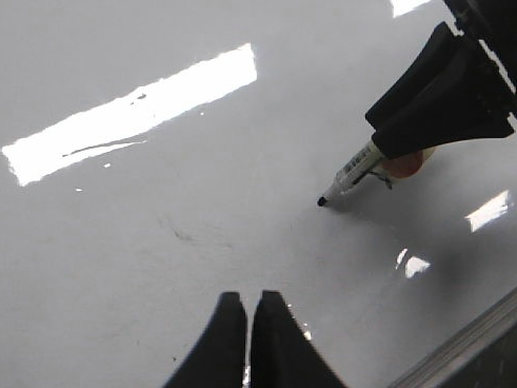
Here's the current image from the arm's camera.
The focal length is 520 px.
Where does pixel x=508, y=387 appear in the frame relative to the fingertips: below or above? Pixel x=508, y=387 appears below the fingertips in the frame.
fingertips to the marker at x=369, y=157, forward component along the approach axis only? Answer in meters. About 0.216 m, forward only.
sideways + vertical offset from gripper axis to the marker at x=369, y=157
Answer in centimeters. You'd move 8.0 cm right and 3.0 cm down.
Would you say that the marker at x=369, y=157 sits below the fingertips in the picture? No.
